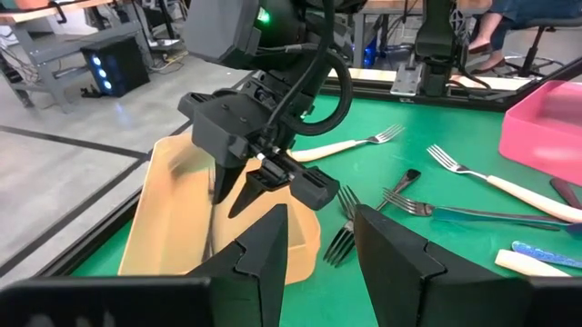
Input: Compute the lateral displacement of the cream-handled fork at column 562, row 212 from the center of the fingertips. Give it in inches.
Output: right 12.1
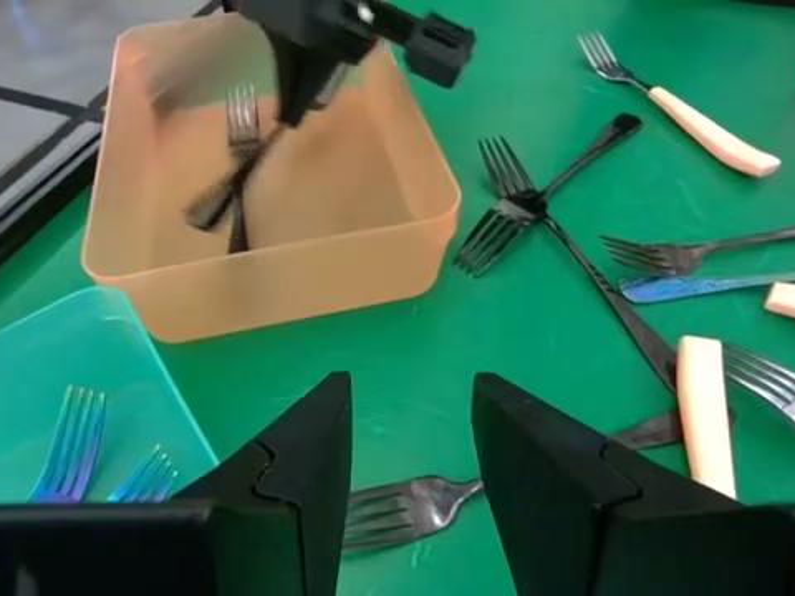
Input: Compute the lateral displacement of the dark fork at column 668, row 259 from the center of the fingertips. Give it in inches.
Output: right 6.7
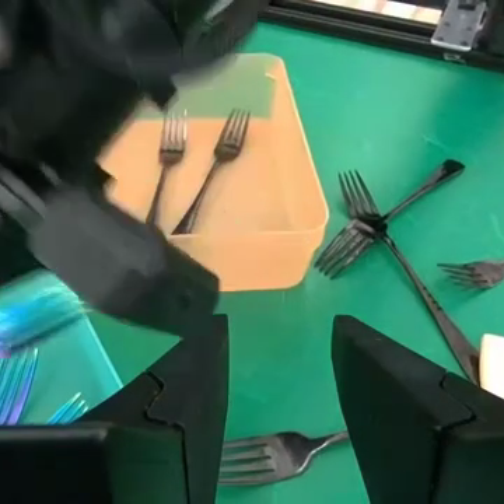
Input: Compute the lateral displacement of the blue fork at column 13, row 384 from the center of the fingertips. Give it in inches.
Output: left 5.8
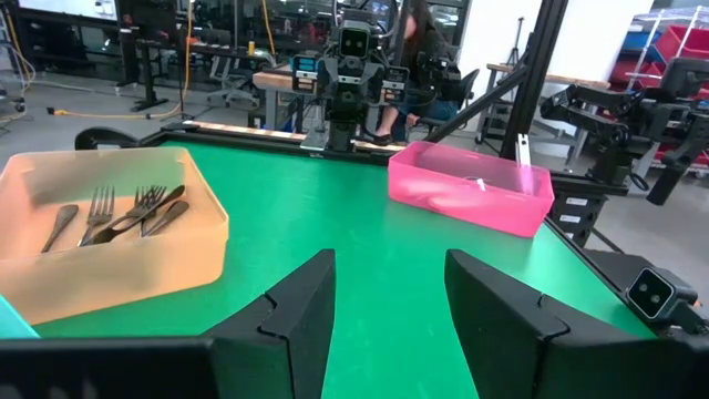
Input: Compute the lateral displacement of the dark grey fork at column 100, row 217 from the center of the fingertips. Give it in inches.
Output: left 12.5
